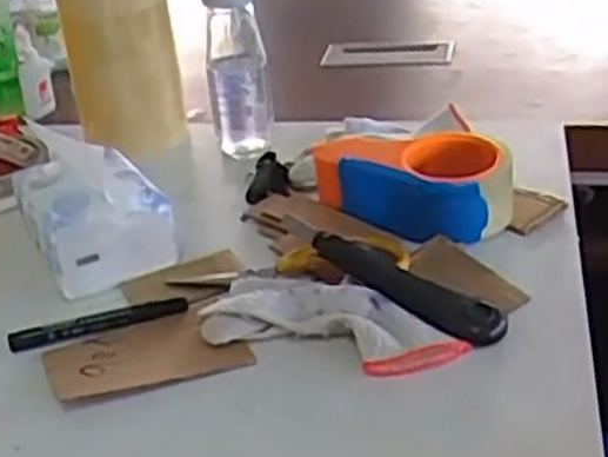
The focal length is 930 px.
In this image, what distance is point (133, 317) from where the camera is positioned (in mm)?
680

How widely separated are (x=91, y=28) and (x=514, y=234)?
1.510ft

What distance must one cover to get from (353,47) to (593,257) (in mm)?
381

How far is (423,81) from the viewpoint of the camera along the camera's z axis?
3.510ft

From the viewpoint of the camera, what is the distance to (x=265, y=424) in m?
0.58

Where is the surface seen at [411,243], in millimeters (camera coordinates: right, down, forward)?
(83, 11, 744)

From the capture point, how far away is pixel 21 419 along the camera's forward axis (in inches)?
23.37

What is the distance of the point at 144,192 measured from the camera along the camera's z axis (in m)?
0.73

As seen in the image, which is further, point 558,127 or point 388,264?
point 558,127

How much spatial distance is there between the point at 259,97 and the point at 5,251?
28.9 centimetres

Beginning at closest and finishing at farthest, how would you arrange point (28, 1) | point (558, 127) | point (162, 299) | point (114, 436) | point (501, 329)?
point (114, 436) → point (501, 329) → point (162, 299) → point (558, 127) → point (28, 1)

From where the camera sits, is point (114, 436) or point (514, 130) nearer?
point (114, 436)

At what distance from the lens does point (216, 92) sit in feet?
2.94

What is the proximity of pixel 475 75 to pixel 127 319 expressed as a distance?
1.892 ft

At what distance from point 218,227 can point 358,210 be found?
12.5cm

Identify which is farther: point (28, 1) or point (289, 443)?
point (28, 1)

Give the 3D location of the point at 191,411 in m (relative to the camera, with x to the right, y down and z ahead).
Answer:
(-0.071, 0.115, 0.585)

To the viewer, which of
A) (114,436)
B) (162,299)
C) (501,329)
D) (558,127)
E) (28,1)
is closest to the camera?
(114,436)

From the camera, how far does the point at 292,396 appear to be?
0.60 m

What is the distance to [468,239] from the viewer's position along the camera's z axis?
741mm

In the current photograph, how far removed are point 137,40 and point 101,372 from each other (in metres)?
0.41

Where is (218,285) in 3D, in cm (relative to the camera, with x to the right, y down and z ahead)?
(-6.6, 4.3, 71.0)

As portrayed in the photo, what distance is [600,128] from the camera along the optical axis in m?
0.93
